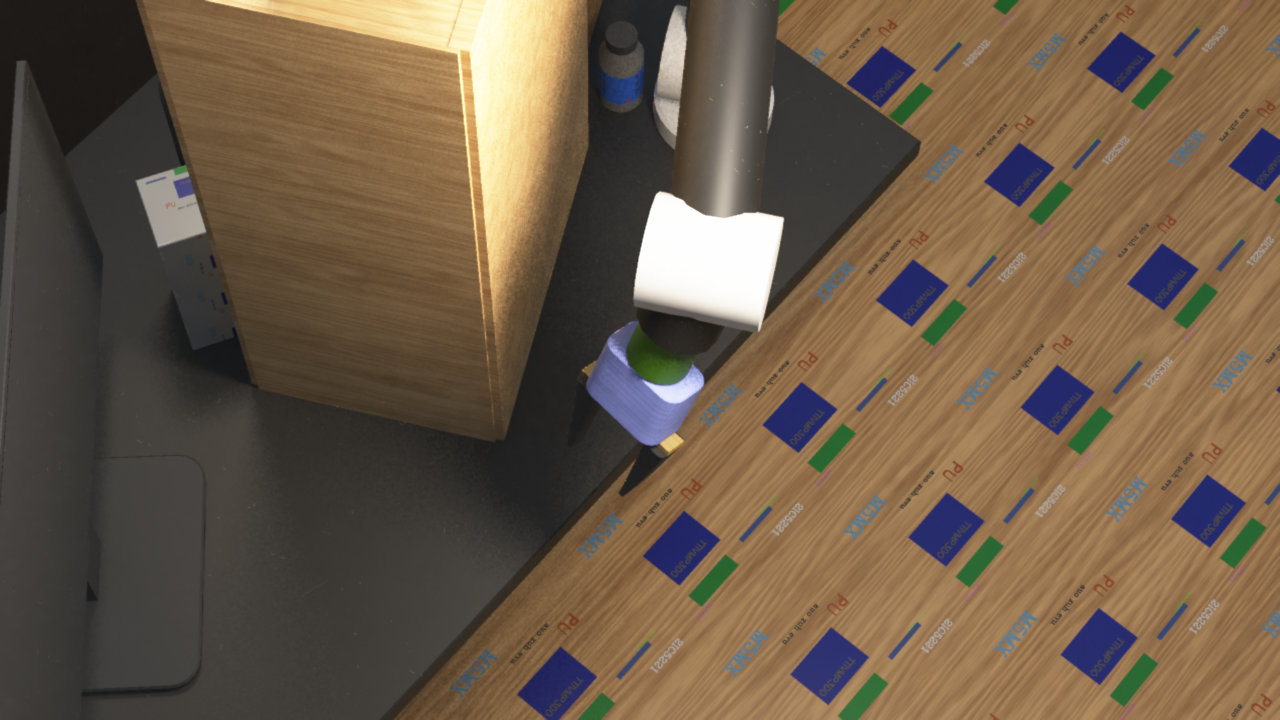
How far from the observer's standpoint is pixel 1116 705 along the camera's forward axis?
275.6 centimetres

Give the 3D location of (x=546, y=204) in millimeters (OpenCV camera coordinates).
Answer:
(-83, -138, 2159)

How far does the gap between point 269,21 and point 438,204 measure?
23.4cm

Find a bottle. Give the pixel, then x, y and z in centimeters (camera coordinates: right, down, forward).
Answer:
[621, 68], at (-1.7, -27.6, 230.7)

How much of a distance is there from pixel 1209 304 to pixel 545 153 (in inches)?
46.71

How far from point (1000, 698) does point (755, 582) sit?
1.007 feet

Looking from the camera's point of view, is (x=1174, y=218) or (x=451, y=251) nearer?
(x=451, y=251)

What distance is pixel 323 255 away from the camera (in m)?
1.960

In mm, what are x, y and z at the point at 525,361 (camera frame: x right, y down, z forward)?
(-106, 1, 2250)

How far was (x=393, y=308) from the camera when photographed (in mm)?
2018

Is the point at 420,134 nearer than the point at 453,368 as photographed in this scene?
Yes

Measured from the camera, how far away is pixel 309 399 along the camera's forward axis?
2237 mm

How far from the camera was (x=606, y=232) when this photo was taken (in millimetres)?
2319

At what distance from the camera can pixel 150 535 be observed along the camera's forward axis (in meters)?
2.169

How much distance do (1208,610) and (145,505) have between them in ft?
4.171

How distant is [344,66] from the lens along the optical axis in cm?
168.5

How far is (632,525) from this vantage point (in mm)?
2840

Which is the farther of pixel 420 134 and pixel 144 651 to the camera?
pixel 144 651
